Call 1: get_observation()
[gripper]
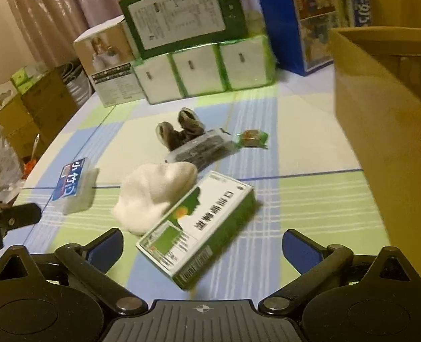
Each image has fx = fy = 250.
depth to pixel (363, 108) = 0.21 metres
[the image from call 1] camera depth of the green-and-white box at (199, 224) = 0.22 metres
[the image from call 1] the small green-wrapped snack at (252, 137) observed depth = 0.32 metres
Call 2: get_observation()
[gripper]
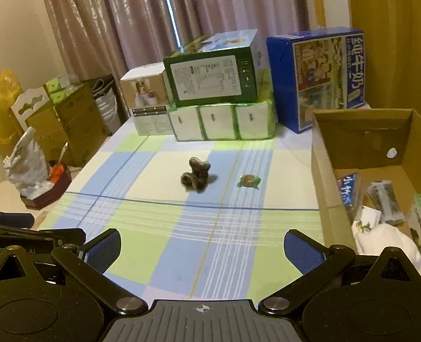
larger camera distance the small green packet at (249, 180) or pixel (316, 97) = pixel (316, 97)
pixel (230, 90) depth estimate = 0.54 metres
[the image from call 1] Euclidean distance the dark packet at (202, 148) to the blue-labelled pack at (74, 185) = 0.19 metres
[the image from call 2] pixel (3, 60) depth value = 1.22 metres
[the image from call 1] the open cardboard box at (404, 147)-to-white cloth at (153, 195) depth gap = 0.12 metres
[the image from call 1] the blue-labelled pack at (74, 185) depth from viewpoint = 0.32 metres
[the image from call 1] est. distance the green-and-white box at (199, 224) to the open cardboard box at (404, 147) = 0.18 metres
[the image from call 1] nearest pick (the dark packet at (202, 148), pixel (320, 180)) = pixel (320, 180)
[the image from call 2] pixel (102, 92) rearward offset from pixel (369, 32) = 0.96 metres
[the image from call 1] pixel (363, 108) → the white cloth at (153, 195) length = 0.23 metres
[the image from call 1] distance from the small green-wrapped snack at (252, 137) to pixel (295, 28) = 0.23 metres
